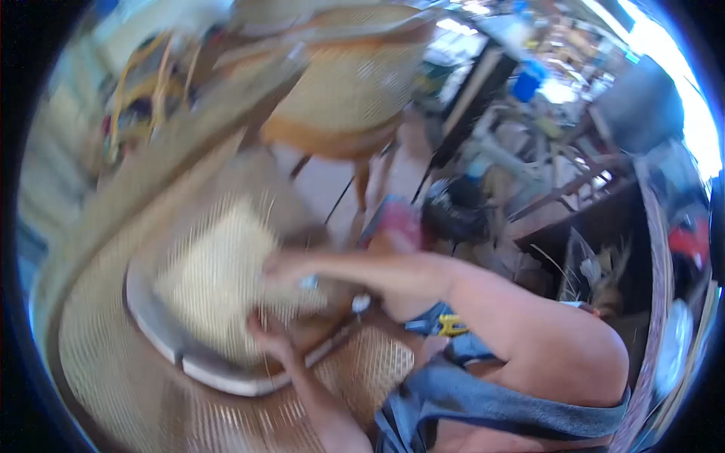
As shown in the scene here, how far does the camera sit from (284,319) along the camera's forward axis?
516mm

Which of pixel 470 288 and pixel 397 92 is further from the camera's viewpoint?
pixel 397 92

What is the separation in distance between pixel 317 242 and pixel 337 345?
275 millimetres

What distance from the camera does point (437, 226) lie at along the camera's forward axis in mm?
1027

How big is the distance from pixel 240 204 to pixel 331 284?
30.3cm

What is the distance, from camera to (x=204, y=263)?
399 mm

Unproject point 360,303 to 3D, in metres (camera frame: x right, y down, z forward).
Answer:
(-0.031, 0.208, 0.613)

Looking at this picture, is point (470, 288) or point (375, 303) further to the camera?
point (375, 303)

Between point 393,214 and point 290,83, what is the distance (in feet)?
2.989

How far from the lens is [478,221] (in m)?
0.942

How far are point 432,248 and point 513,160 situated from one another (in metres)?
0.617

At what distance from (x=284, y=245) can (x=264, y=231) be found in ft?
0.193

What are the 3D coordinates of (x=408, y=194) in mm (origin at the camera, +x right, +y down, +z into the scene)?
(190, -169, 1194)

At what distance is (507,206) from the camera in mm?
1051

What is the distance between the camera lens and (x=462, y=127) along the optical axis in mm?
923

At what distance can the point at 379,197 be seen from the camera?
1114 millimetres

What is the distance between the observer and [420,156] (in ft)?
4.733

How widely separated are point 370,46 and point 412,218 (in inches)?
32.00

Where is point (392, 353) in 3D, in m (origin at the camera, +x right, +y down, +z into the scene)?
(0.047, 0.277, 0.456)

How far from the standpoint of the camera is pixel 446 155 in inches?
42.81
